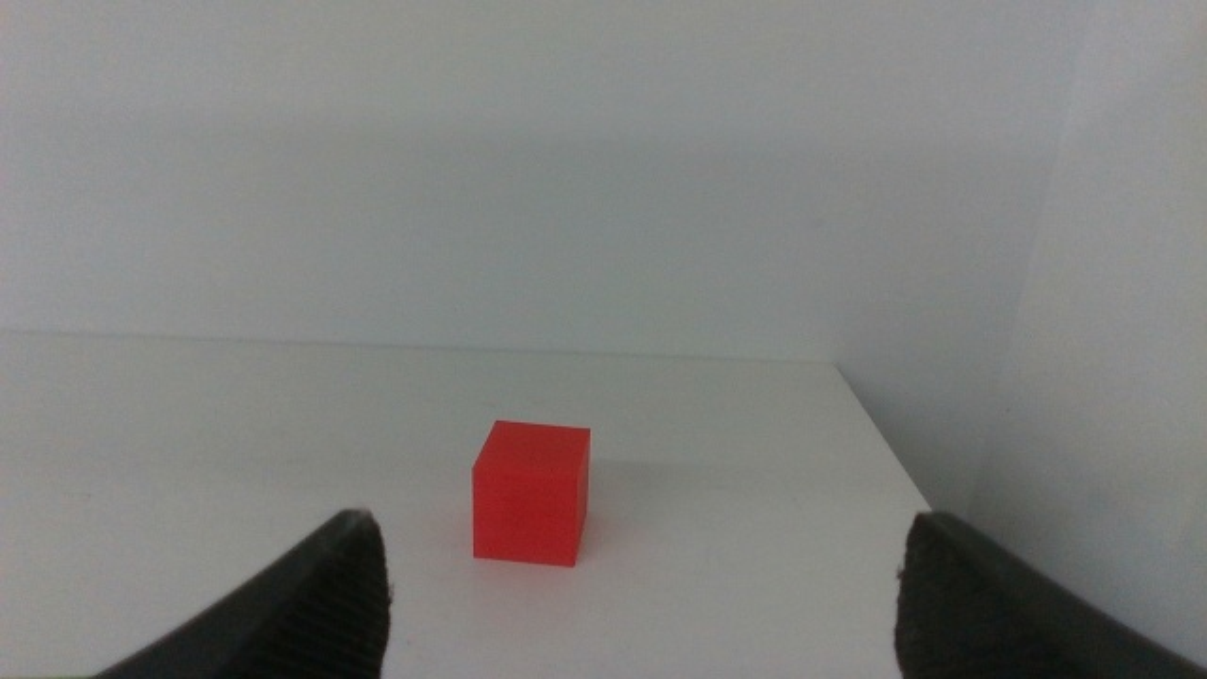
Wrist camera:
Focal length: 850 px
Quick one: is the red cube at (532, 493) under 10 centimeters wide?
yes
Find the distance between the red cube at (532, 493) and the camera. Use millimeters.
It's 405 millimeters away.
